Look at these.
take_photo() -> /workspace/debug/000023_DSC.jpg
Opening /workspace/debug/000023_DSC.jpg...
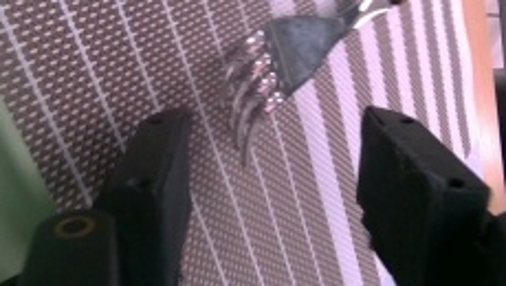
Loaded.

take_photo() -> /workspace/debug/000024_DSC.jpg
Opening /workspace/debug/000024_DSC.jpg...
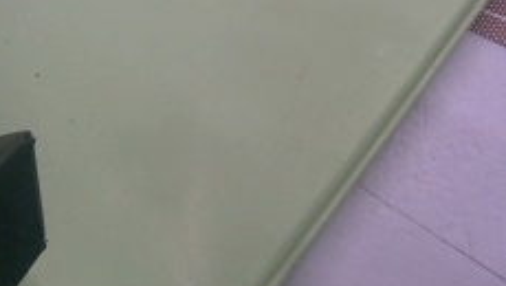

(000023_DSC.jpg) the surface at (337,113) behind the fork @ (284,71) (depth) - 2.5 cm
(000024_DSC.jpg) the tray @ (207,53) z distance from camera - 21.6 cm
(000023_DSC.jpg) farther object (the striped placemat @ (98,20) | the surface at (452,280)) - The striped placemat @ (98,20)
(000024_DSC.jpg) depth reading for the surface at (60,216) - 18.9 cm
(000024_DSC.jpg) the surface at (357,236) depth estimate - 17.8 cm
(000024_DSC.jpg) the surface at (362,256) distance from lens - 17.5 cm
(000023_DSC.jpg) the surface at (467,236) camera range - 7.4 cm
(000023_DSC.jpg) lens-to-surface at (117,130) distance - 10.9 cm
